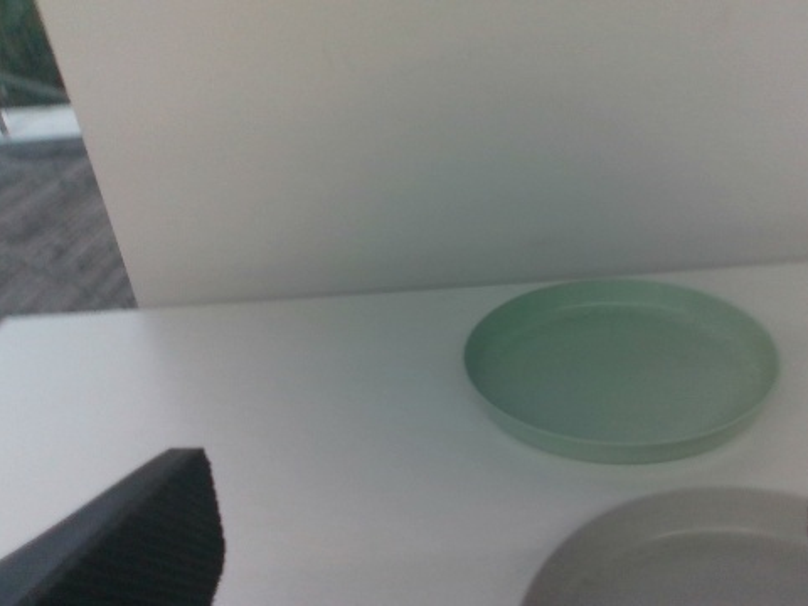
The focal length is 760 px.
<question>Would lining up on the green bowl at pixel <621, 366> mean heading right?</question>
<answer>Yes</answer>
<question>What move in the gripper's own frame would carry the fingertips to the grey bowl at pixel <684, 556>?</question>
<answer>In gripper coordinates, the offset from the fingertips to the grey bowl at pixel <684, 556> is 9 centimeters right, 16 centimeters down and 18 centimeters forward.</answer>
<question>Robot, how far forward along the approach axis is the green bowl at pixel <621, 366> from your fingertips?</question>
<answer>The remaining forward travel before the fingers are even with the green bowl at pixel <621, 366> is 34 centimeters.</answer>
